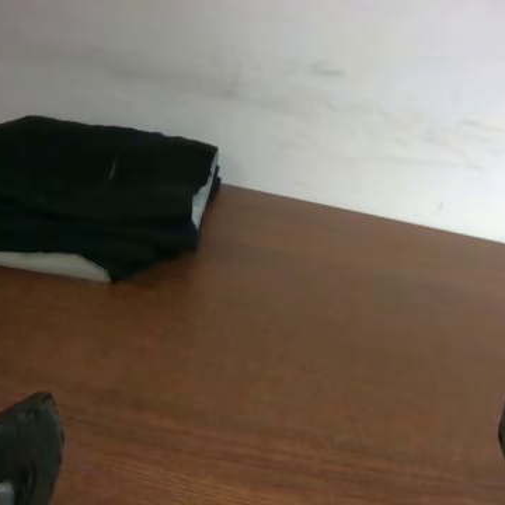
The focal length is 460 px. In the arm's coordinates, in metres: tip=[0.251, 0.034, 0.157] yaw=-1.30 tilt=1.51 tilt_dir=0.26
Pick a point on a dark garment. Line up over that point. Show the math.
Dark garment: pixel (48, 184)
Going straight down, the gripper lands: below the picture
Gap right in the picture ≈ -0.204 m
Gap up in the picture ≈ 0.332 m
Picture right, in the arm's axes = (cos(yaw), sin(yaw)) = (cos(-1.30), sin(-1.30)) = (0.267, -0.964)
Picture up, in the arm's axes = (-sin(yaw), cos(yaw)) = (0.964, 0.267)
Move = gap right * picture right + gap up * picture up = -0.204 * (0.267, -0.964) + 0.332 * (0.964, 0.267) = (0.266, 0.285) m
New position = tip + move = (0.251, 0.034) + (0.266, 0.285) = (0.517, 0.319) m
Length of the move = sqrt(0.266^2 + 0.285^2) = 0.390 m
Already lined up (within 0.02 m)? 0.390 >= 0.02, so no
